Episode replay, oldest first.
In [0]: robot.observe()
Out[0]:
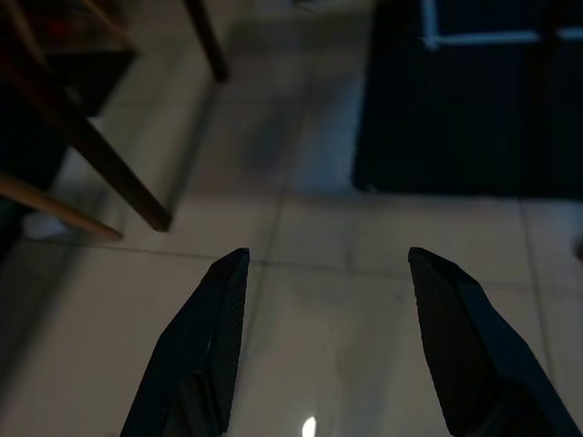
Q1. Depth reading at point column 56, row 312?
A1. The depth is 912 millimeters.

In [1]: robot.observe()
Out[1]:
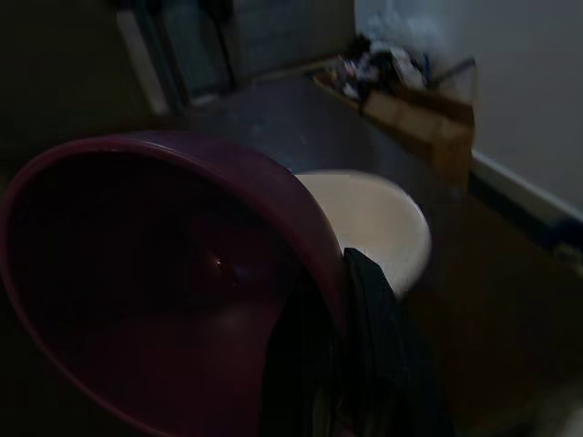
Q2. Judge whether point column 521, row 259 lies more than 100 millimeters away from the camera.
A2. yes

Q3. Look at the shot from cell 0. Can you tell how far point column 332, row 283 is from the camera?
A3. Its depth is about 826 millimeters.

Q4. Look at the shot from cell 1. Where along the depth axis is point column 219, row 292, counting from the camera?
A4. 147 millimeters from the camera.

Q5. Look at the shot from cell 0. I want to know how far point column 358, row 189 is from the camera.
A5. 942 millimeters or so.

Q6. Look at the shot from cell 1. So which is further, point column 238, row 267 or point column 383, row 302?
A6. It would be point column 238, row 267.

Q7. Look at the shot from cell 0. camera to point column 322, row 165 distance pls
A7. Estimated at 1006 millimeters.

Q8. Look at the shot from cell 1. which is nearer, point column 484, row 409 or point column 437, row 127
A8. Point column 484, row 409 is closest.

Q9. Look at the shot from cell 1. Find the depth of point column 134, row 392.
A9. Somewhere near 110 millimeters.

